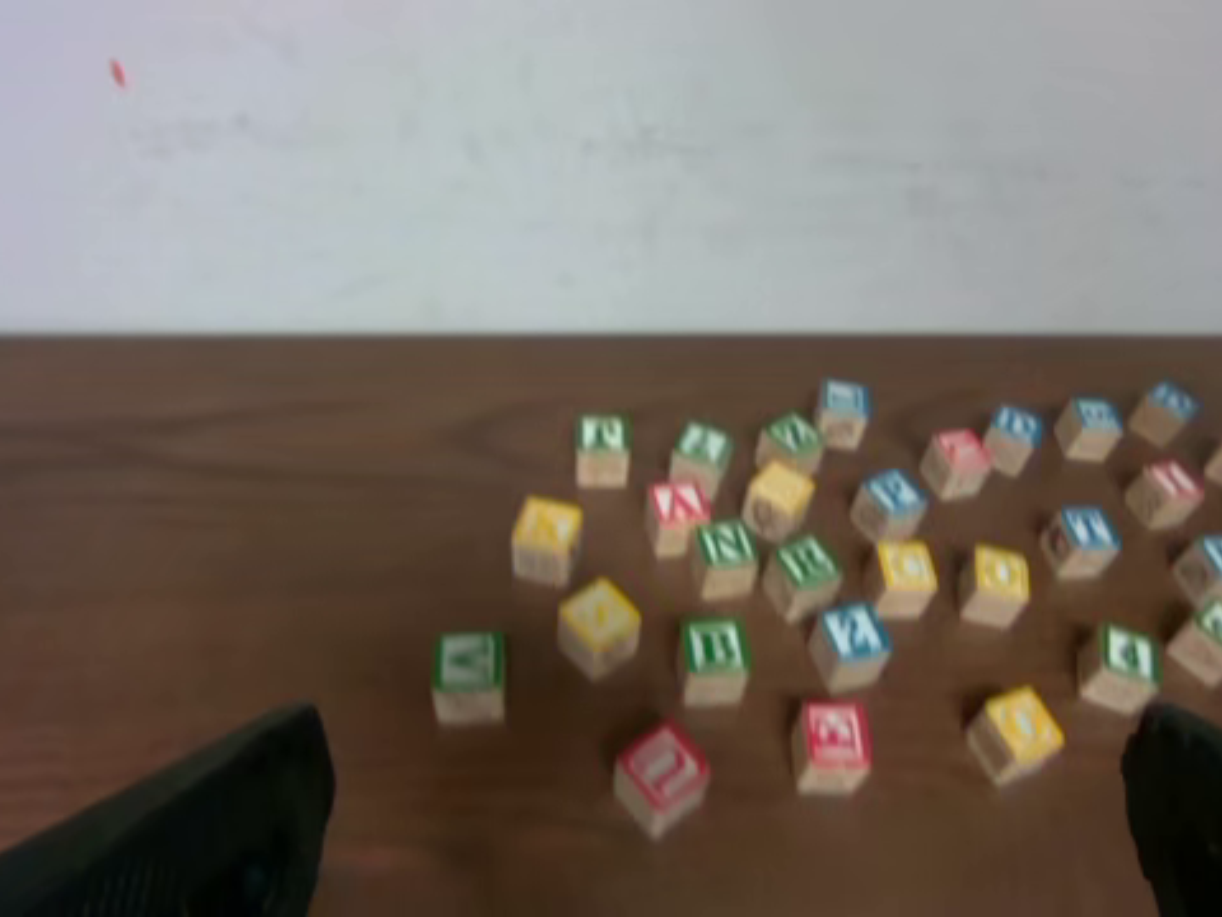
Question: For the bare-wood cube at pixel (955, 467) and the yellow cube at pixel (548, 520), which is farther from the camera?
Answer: The bare-wood cube is further.

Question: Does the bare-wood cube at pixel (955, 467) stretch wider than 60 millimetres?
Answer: no

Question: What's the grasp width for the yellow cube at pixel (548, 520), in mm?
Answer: It measures about 35 millimetres.

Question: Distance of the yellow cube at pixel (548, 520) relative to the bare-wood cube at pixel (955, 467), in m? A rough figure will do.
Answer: ~0.25 metres

